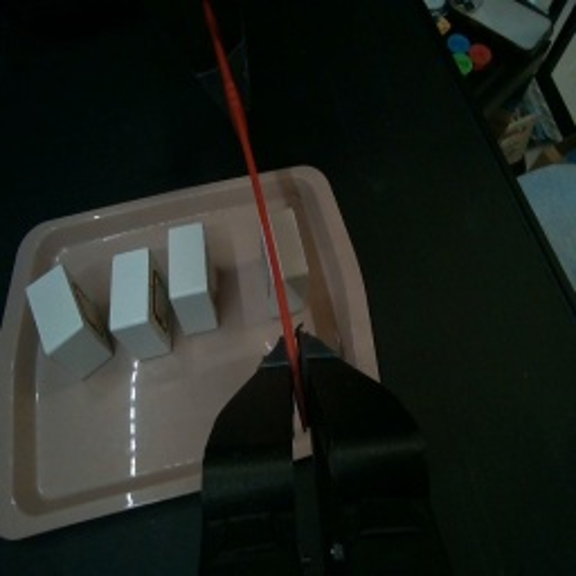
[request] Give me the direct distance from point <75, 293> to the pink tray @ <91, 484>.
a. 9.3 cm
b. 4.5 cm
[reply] a
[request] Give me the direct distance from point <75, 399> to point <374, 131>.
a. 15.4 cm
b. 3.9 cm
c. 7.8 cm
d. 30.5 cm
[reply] d
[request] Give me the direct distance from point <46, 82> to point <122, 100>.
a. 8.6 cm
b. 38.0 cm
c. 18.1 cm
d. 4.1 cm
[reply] a
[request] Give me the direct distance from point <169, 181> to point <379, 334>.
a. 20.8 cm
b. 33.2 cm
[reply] a
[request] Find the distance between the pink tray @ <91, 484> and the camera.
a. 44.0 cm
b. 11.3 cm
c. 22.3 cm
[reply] c
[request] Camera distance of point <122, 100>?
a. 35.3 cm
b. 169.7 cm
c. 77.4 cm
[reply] a
